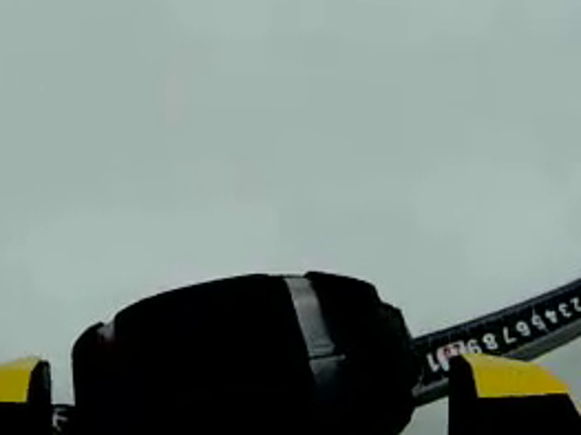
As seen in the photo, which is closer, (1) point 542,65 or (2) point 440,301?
(2) point 440,301

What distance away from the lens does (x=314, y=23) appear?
0.884 ft

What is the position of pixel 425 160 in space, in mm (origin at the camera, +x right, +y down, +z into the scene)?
(68, -27, 229)

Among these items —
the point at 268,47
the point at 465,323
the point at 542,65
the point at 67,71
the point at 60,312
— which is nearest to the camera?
the point at 60,312

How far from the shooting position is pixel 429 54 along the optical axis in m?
0.279

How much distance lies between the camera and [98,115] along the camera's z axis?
20.1 centimetres

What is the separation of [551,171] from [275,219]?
0.560 ft

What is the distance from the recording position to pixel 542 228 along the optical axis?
0.223 m

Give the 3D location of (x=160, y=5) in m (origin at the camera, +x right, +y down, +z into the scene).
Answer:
(-0.078, -0.124, 0.250)

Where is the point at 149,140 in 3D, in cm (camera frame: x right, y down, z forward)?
(-6.3, -3.3, 20.1)

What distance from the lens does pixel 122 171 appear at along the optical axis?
0.191 meters

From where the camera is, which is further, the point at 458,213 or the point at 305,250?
the point at 458,213

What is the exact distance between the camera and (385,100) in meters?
0.246

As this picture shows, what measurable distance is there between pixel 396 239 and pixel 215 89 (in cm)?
11.3

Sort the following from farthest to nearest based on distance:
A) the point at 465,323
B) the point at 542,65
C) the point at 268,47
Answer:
the point at 542,65 > the point at 268,47 > the point at 465,323

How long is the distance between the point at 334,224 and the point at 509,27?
251 mm

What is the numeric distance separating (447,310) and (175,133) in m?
0.142

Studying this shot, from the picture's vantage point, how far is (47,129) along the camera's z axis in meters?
0.192

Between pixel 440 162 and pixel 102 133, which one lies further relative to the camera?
pixel 440 162

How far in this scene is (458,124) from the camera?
24.9cm

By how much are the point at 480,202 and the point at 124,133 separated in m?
0.174

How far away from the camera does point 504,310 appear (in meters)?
0.189

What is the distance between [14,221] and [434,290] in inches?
6.89
